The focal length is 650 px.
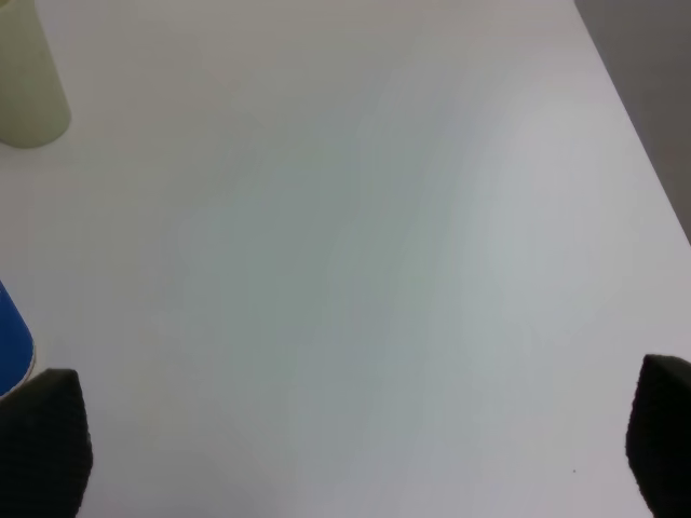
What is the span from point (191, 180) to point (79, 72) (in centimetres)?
15.3

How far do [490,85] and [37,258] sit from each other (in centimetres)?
33.9

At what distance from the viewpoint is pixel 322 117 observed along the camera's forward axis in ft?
1.553

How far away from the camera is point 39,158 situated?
443mm

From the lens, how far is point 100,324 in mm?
364

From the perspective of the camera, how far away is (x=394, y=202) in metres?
0.423

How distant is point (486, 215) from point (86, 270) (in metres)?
0.247

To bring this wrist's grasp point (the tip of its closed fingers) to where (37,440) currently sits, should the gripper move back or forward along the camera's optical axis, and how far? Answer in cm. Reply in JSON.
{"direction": "back", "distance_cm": 2.0}

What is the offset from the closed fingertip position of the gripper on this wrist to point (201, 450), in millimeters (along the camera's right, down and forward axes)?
(-74, 61, 201)

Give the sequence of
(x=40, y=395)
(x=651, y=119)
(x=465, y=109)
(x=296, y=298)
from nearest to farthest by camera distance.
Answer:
(x=40, y=395)
(x=296, y=298)
(x=465, y=109)
(x=651, y=119)

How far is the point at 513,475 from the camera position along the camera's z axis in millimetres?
315

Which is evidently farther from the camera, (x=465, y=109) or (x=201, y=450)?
(x=465, y=109)

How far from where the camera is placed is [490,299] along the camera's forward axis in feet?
1.238

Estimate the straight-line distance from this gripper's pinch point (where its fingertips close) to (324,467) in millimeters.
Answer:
208

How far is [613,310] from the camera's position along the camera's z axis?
0.373 meters

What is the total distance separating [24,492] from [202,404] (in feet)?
0.801

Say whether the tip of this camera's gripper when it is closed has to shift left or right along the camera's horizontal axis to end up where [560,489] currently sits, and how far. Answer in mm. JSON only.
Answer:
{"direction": "right", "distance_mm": 99}

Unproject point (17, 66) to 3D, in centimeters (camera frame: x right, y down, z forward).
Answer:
(-19.2, -11.6, 38.8)

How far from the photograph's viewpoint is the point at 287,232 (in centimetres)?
40.6

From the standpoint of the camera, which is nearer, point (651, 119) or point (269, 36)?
point (269, 36)

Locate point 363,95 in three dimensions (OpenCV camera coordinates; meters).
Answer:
(0.015, -0.126, 0.489)

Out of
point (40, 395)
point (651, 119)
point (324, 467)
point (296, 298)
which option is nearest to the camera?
point (40, 395)

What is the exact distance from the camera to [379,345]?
358 mm

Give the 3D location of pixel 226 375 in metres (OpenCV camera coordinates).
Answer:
(-0.062, 0.059, 0.346)

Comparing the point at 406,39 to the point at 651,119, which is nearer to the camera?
the point at 406,39

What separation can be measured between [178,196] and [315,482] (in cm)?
20.8

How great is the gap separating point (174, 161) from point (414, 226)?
6.66 inches
